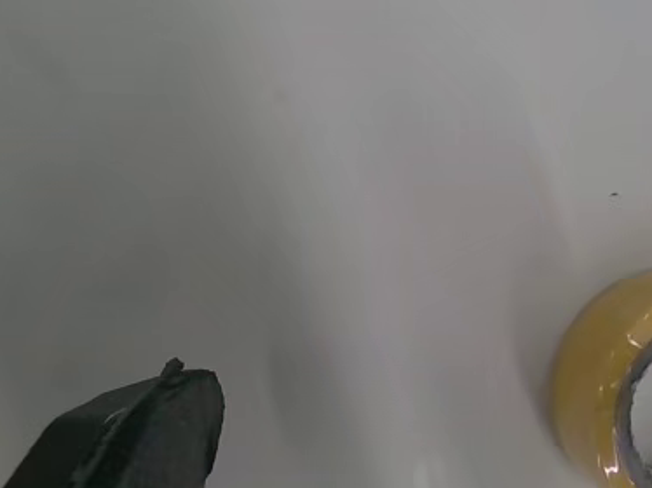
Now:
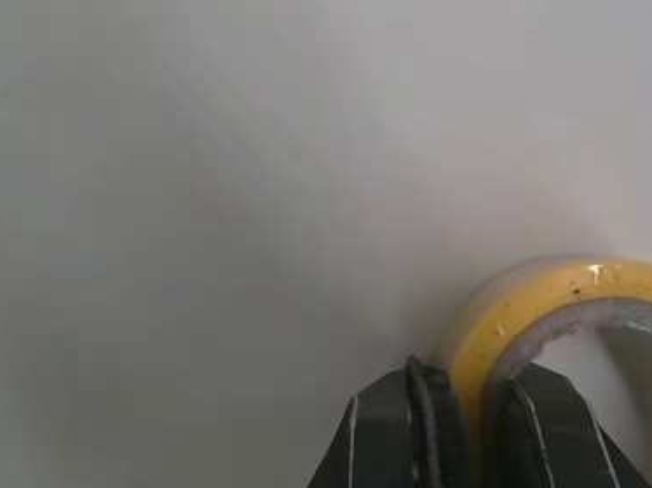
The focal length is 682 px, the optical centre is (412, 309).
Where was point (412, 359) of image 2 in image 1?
moved
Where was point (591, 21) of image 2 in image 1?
[549, 54]
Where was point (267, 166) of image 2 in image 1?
[261, 112]
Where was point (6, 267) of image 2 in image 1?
[16, 148]
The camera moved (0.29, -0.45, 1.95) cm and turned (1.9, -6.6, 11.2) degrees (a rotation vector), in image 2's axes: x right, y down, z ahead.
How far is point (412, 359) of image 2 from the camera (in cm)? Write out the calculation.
In image 1: it moved, so can't triangulate
Estimated depth ≈ 9.4 cm
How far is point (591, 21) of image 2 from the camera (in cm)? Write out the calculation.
In image 1: (549, 54)
Lens distortion: small
With the camera's turn undone = (549, 54) rotated by (-1.9, 6.6, -11.2) degrees = (579, 44)
Shift in y = 44 − 21 = 23 px
Pixels from centre = 44 − 309 = -265 px
Depth = (focal length × move down − pixels from centre × move ahead) / shift = (682 × (-0.45) − (-265) × 1.95) / 23 = (-306.9 − (-516.75)) / 23 = 209.85 / 23 = 9.1 cm
